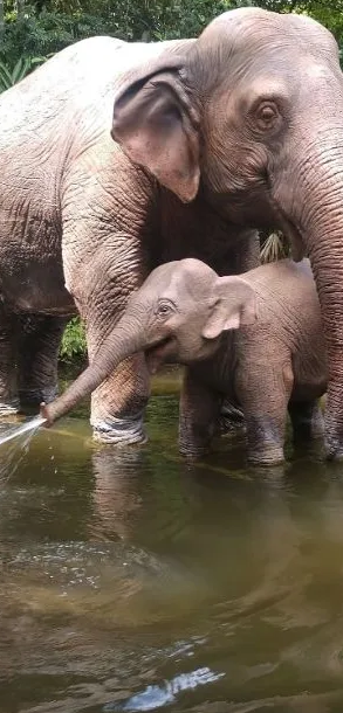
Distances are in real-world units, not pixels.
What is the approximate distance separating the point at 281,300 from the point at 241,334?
12.3 inches

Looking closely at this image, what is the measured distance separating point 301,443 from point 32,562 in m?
2.76

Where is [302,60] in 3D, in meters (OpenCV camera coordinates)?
(0.62, -1.41, 5.37)

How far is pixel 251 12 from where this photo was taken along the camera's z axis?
18.6 feet

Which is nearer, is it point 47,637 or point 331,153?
point 47,637

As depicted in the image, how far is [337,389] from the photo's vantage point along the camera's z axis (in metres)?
5.41

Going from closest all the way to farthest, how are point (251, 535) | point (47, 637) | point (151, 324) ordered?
point (47, 637) < point (251, 535) < point (151, 324)

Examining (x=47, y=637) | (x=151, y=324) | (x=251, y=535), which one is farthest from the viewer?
(x=151, y=324)

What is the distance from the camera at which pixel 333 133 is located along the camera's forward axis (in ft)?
17.0

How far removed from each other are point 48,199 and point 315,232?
2.11 m

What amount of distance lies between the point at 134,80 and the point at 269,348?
155 centimetres

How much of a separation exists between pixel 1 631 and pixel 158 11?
44.7ft

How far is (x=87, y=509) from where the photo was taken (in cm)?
525

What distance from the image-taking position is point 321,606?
12.3 feet

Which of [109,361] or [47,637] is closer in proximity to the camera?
[47,637]

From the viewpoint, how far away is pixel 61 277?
7.19m

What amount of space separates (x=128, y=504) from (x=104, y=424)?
1.21m

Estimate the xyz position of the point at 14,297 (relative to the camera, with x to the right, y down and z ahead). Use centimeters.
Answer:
(-105, -40, 766)

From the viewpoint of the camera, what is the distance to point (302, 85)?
17.4ft

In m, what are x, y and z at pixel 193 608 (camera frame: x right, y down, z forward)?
(0.07, 0.83, 3.78)

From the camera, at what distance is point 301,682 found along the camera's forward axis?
3.10 metres

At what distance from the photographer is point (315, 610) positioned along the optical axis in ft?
12.2

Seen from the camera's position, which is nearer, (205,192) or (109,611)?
(109,611)
